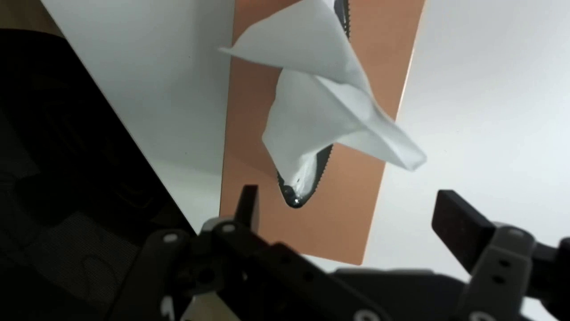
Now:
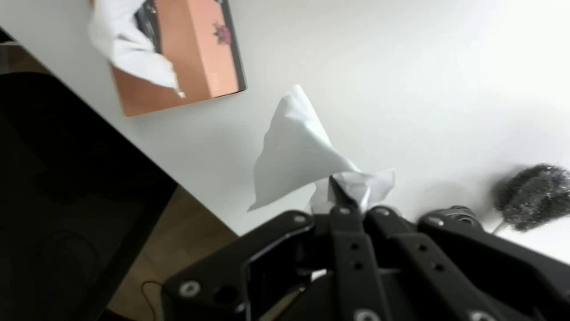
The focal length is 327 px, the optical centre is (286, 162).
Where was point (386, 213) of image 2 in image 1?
on the gripper
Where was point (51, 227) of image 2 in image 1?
[22, 256]
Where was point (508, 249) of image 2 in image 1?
on the gripper
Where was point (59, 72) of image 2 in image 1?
[107, 86]
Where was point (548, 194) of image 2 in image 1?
out of view
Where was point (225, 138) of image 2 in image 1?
hidden
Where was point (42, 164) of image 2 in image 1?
[32, 167]
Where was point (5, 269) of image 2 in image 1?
out of view
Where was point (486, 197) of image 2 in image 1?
out of view
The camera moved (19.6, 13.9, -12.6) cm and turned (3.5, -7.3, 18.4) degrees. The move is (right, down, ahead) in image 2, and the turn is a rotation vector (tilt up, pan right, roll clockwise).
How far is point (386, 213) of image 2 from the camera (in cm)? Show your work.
Same point in image 1: it moves with the camera, so can't triangulate
Depth by eye ≈ 12.7 cm
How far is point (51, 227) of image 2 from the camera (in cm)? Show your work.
Same point in image 1: (22, 256)
Lens distortion: small
Without the rotation = (22, 256) rotated by (-3.5, 7.3, -18.4) degrees = (121, 338)
Parallax in y = 338 - 227 = 111 px
Pixels from centre = 338 - 162 = 176 px
Depth = (focal length * move down - pixels from centre * move ahead) / parallax = (327 * 13.9 - 176 * (-12.6)) / 111 = (4545.3 - (-2217.6)) / 111 = 6762.9 / 111 = 60.9 cm
